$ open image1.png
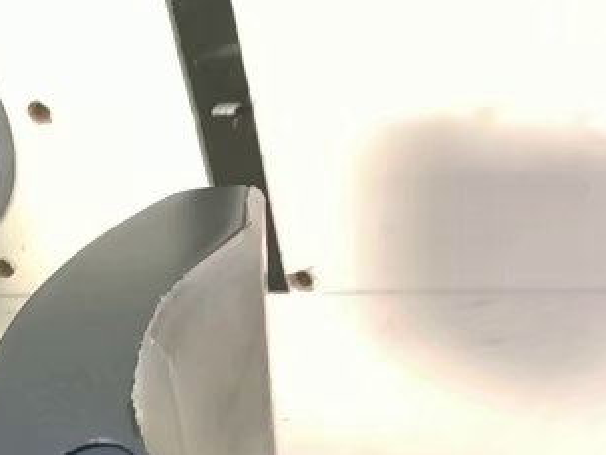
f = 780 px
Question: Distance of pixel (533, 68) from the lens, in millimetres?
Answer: 220mm

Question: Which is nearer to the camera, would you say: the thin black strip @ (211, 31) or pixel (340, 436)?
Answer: the thin black strip @ (211, 31)

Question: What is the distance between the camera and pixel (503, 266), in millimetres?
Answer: 254mm

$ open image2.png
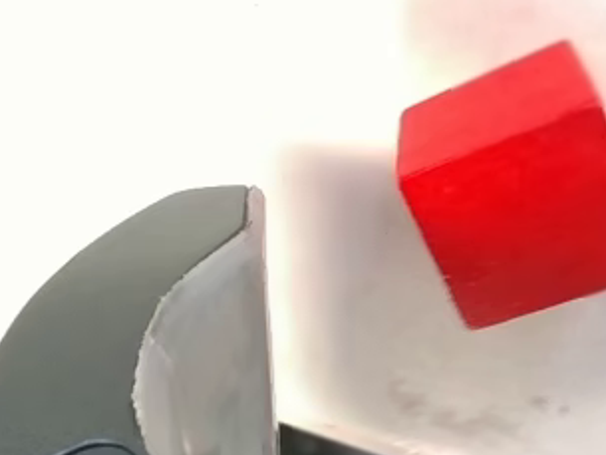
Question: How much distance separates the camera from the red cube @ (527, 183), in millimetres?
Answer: 153mm

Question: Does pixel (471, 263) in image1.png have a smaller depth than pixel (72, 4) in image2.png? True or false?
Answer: false

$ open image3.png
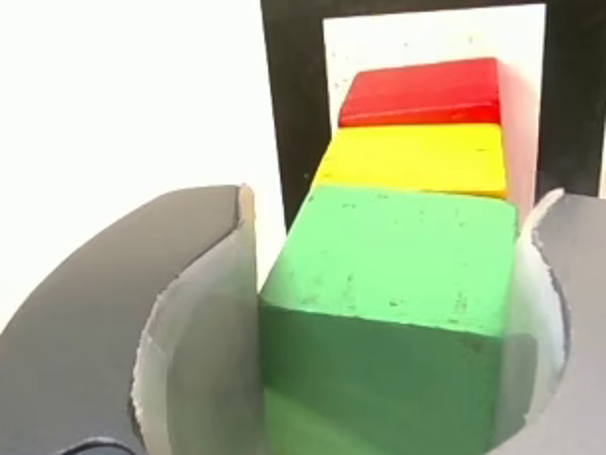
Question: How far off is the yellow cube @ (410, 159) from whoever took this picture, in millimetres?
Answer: 179mm

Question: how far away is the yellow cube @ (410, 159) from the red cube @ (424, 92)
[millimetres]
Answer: 36mm

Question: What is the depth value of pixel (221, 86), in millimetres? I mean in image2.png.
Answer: 195mm

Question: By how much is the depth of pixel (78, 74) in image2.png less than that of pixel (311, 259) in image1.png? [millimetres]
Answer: 65mm

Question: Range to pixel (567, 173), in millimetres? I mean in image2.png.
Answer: 151mm

